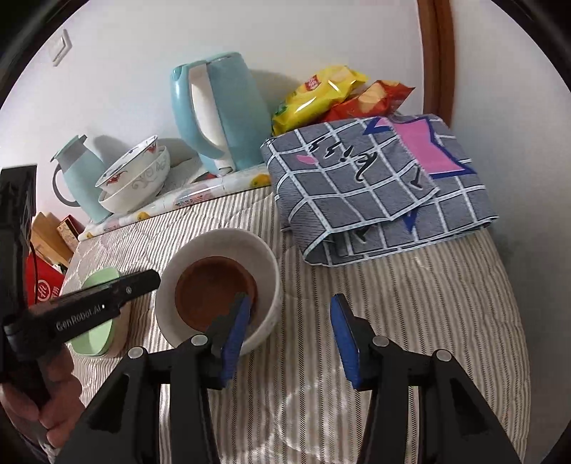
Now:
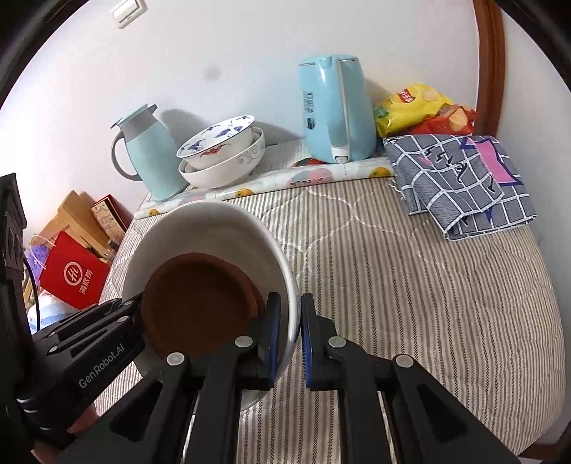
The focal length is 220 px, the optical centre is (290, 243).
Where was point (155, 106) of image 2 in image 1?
[85, 136]
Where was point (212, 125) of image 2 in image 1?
[133, 147]
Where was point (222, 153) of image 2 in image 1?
[122, 180]
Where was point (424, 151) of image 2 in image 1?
[308, 146]
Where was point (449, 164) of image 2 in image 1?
[345, 158]
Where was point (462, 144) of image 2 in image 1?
[369, 127]
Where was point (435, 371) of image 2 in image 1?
[273, 436]
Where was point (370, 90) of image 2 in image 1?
[279, 86]
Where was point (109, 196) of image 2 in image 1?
[69, 216]
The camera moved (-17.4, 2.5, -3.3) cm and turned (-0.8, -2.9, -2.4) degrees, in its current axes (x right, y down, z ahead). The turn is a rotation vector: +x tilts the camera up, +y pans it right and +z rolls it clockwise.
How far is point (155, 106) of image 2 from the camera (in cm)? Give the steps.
In image 1: (85, 136)
Lens distortion: too large to triangulate
Depth ≈ 37.0 cm
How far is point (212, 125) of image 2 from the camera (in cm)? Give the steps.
In image 1: (133, 147)
Lens distortion: too large to triangulate
Depth ≈ 47.0 cm
